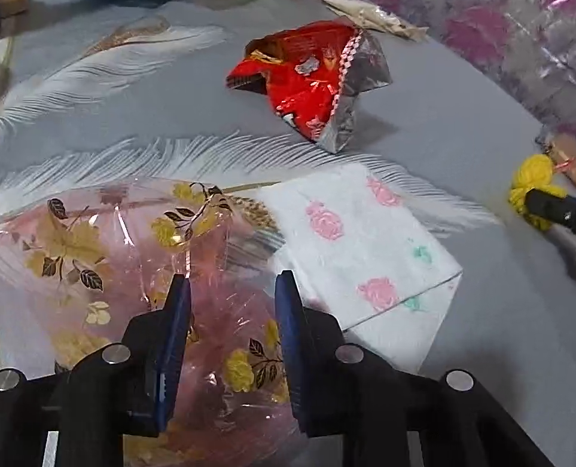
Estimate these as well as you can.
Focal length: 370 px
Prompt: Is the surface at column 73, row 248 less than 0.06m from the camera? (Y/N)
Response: N

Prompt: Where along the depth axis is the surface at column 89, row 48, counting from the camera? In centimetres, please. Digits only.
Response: 24.4

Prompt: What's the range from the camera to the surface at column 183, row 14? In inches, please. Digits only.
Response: 12.8

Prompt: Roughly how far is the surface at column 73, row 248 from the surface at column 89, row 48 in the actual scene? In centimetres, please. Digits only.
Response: 21.1

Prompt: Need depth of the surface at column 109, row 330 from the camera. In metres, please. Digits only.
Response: 0.120

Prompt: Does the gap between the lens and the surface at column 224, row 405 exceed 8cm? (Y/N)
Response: Y

